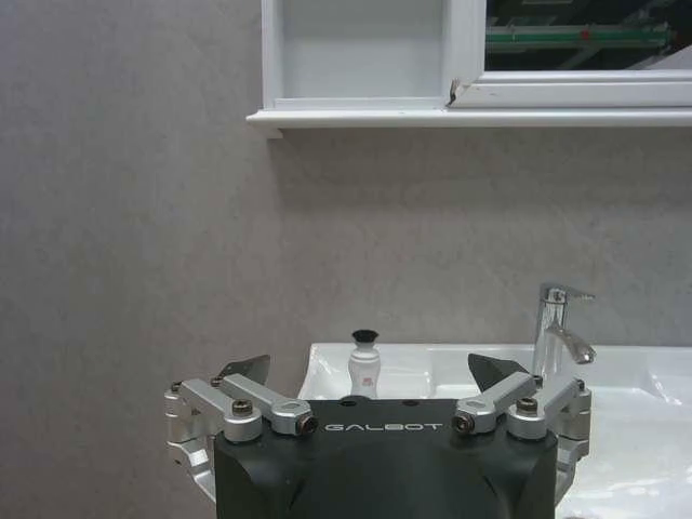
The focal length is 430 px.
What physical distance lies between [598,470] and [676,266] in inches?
15.18

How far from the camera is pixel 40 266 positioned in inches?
31.69

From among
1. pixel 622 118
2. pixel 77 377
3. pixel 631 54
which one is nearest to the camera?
pixel 622 118

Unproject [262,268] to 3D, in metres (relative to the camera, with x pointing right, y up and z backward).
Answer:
(-0.157, -0.004, -0.776)

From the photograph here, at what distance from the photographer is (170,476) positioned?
0.845 meters

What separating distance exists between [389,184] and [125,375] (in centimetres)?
62.4

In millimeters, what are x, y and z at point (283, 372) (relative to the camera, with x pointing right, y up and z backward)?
(-121, -199, -799)

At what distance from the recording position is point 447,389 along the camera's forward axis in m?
0.736

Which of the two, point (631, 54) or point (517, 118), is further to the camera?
point (631, 54)

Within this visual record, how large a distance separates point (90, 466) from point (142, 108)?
712 millimetres

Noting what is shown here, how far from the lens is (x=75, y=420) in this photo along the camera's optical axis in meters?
0.843

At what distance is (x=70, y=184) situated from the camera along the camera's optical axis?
0.782m

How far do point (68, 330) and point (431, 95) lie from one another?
2.652ft

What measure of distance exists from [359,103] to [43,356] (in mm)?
772

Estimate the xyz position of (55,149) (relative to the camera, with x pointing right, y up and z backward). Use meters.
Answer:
(-0.540, 0.216, -0.775)

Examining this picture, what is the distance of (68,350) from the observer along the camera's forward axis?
32.46 inches

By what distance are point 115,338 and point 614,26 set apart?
1.067 metres

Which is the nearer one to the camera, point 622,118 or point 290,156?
point 622,118

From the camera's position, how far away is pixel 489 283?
2.445 ft

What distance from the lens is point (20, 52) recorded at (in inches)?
29.79

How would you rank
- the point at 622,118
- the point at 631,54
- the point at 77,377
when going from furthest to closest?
1. the point at 77,377
2. the point at 631,54
3. the point at 622,118

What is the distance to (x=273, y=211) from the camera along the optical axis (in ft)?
2.495

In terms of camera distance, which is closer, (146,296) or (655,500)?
(655,500)
